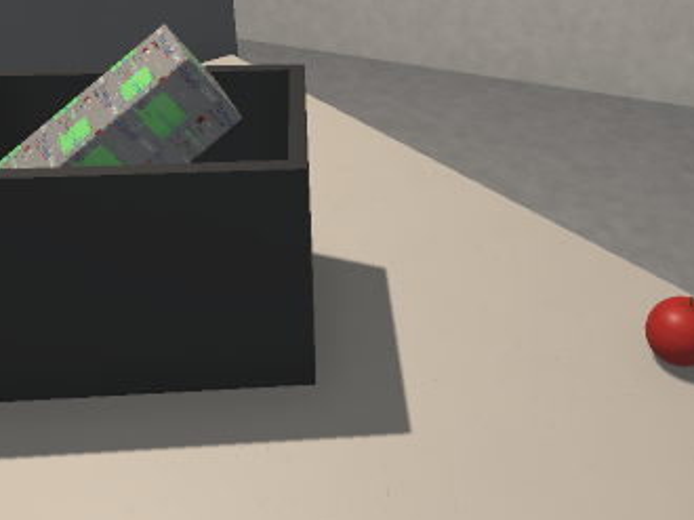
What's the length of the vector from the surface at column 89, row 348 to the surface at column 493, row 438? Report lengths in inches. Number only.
13.5
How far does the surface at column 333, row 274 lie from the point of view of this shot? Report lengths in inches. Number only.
33.1
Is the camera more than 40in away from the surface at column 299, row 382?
nope
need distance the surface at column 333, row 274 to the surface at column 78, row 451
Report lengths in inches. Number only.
12.0
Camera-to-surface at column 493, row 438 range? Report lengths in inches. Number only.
26.0
